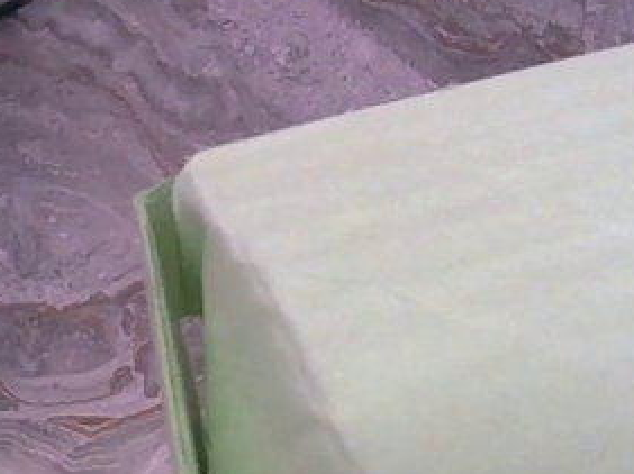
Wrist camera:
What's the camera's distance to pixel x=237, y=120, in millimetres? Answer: 332 millimetres.
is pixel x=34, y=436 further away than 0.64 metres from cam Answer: No.
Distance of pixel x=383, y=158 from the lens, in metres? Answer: 0.102 metres.
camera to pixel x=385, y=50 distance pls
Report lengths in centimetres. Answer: 36.1 centimetres.
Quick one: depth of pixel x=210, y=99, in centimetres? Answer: 33.0 centimetres.
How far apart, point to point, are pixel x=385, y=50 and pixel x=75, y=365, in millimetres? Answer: 175 millimetres.
